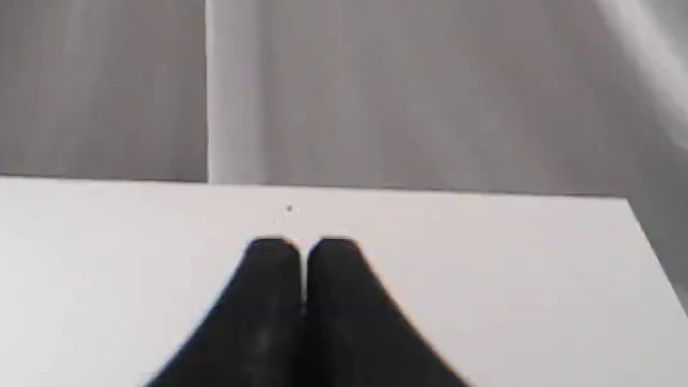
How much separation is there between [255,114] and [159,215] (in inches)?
31.74

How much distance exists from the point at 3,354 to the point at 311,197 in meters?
0.266

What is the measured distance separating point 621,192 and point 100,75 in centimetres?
87.6

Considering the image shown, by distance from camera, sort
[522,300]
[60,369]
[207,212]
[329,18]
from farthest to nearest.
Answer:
[329,18]
[207,212]
[522,300]
[60,369]

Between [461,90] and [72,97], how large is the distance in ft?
2.077

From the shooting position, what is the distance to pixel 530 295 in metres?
0.664

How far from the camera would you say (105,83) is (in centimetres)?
150.4

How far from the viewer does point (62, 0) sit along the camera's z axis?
144.8cm

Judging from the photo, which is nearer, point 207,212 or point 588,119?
point 207,212

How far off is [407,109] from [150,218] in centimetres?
84.7

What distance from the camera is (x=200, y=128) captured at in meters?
1.525

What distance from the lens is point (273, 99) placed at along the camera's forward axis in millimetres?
1518

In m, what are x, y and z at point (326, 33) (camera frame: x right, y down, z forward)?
(-0.027, -0.250, 1.466)

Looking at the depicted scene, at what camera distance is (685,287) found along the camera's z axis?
170.2 centimetres

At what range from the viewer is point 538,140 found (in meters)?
1.554

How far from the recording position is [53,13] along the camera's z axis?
145.8 centimetres

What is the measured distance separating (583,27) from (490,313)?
36.46 inches

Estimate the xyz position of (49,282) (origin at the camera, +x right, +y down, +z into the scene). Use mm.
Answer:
(-204, 61, 661)

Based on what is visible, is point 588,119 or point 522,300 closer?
point 522,300

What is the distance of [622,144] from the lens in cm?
156.0

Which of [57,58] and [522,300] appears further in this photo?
[57,58]

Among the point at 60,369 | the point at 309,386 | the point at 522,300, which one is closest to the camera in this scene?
the point at 309,386

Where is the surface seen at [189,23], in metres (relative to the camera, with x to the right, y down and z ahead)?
(-0.240, -0.263, 1.441)
